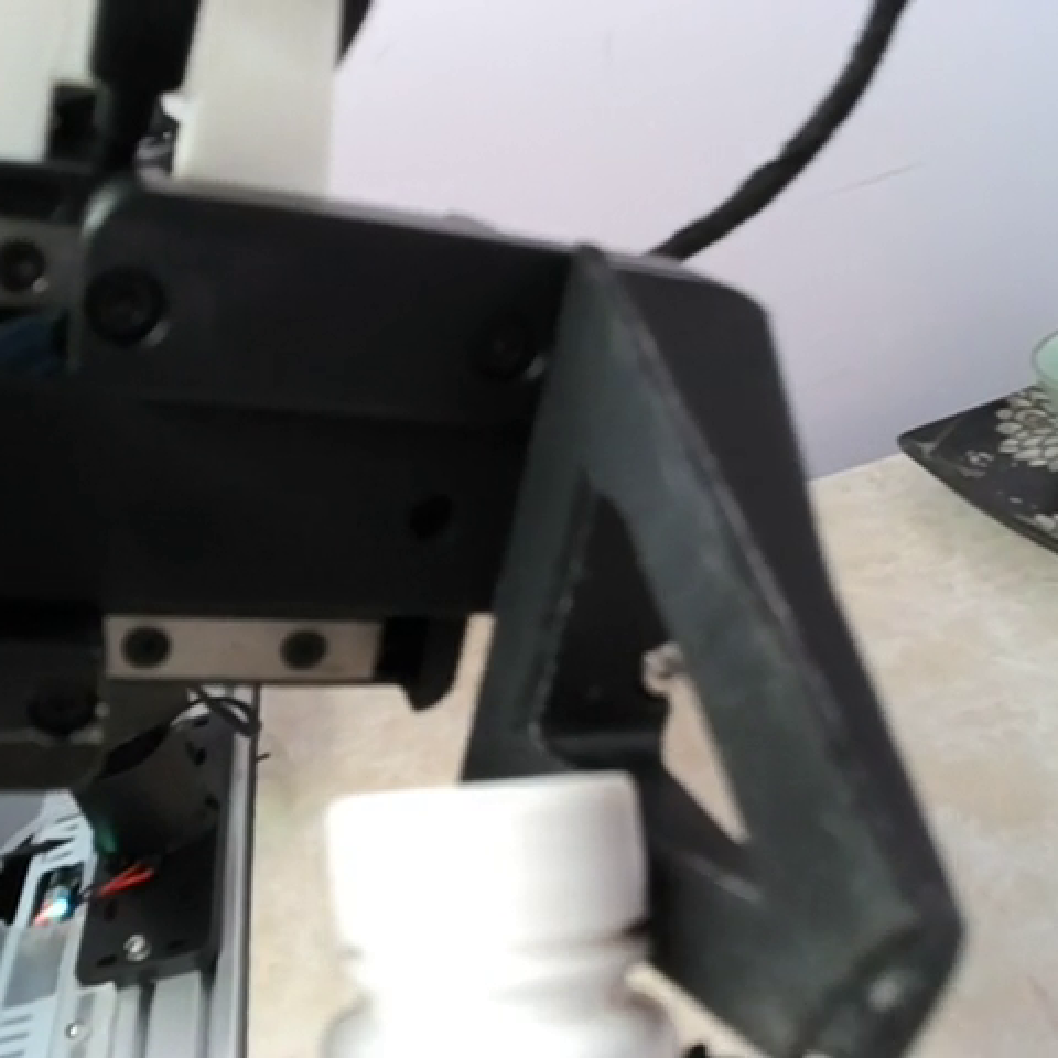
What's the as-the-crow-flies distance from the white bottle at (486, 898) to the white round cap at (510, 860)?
They're about 0.3 cm apart.
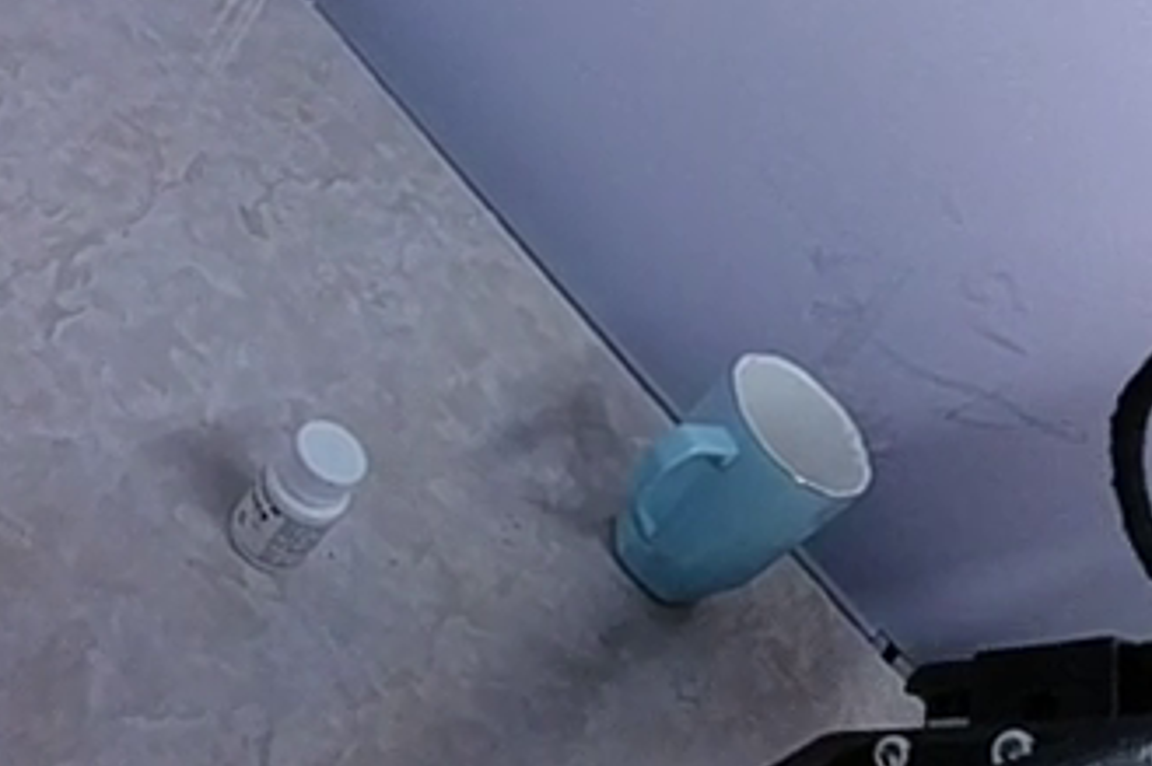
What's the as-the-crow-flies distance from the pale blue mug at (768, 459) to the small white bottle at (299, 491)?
They're about 19.8 cm apart.
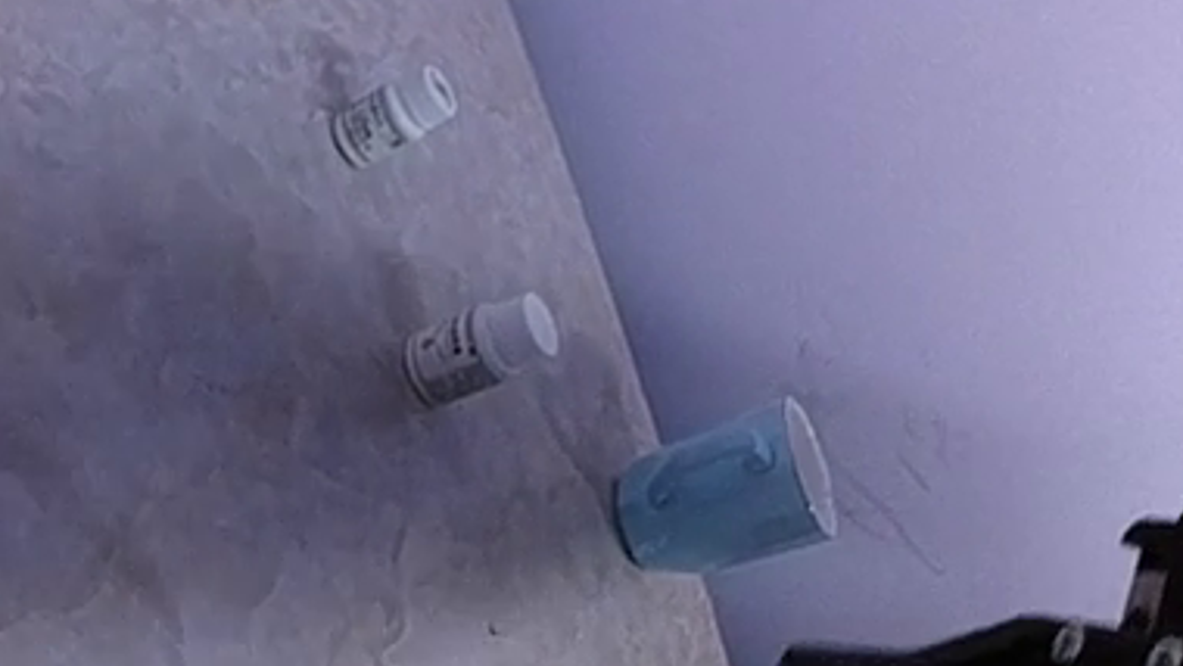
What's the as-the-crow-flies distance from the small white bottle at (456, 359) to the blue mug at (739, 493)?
They're about 19.8 cm apart.
